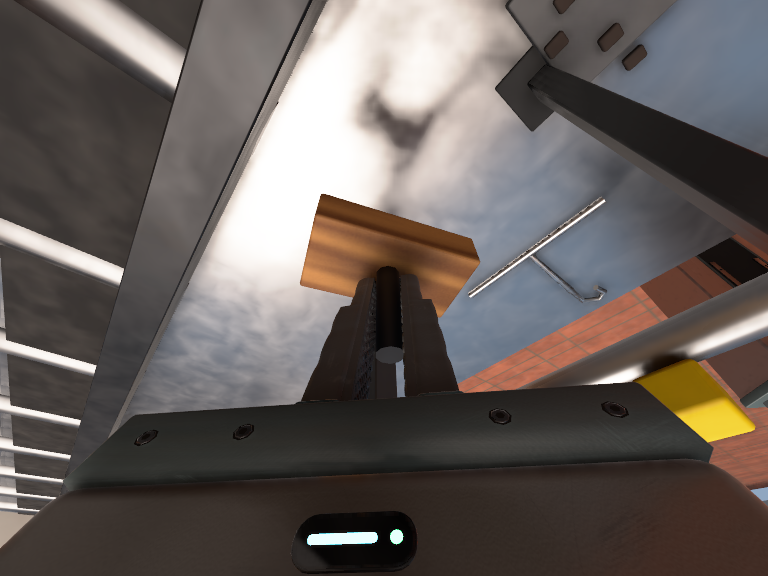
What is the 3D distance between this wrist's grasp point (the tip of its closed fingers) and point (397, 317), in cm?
3.8

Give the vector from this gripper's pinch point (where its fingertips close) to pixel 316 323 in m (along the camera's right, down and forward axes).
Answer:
(-0.116, 0.056, 0.305)

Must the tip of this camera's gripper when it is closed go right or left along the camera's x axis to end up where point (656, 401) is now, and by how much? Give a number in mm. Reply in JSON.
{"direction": "right", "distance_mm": 55}

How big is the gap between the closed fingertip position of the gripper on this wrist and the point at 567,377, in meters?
0.112

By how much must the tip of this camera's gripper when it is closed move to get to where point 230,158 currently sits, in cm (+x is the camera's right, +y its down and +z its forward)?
(-12.1, -10.3, 2.9)

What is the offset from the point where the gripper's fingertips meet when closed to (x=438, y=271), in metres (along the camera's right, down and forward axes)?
(0.033, -0.014, -0.001)

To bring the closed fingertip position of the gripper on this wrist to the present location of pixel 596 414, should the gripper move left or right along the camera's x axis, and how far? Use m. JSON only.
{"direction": "right", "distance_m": 0.041}

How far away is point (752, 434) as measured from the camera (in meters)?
3.139

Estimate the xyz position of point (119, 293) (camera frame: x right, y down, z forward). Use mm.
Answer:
(-287, 6, 335)

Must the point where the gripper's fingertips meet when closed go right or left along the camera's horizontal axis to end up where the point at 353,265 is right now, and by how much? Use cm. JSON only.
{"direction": "left", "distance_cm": 2.4}

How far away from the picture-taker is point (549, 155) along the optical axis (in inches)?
12.88

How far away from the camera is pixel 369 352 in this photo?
0.142m

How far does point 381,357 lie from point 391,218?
0.299 ft

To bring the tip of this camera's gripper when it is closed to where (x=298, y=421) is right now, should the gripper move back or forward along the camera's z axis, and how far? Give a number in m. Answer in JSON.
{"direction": "back", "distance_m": 0.135}

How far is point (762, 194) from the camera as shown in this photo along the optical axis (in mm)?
111

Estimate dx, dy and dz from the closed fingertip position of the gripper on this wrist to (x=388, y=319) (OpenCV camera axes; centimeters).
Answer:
(-0.1, 1.4, -3.8)

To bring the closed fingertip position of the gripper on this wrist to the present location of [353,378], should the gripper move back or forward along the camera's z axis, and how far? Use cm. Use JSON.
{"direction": "back", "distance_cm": 10.4}

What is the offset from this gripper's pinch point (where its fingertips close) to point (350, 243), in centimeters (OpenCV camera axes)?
(-2.4, -3.1, -1.8)

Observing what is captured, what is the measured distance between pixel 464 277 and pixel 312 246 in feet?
0.338

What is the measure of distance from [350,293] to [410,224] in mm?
64
